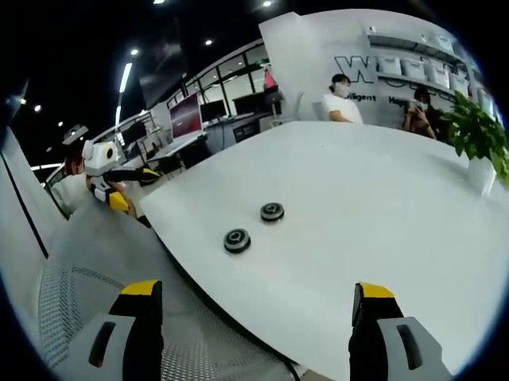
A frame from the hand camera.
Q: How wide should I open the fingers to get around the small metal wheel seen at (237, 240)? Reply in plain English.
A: Around 4.2 cm across.
